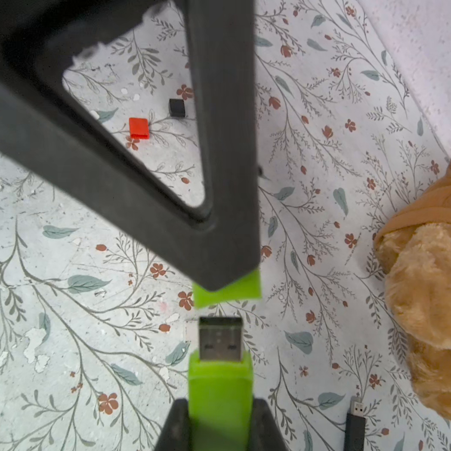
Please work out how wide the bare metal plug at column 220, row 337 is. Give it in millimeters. Roughly 13 mm
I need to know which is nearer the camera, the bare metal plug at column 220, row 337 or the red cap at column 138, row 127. The bare metal plug
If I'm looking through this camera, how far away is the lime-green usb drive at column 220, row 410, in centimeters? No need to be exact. Roughly 8 cm
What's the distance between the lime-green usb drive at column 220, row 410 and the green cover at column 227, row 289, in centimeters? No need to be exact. Roughly 4 cm
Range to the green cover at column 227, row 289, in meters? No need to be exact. Roughly 0.07 m
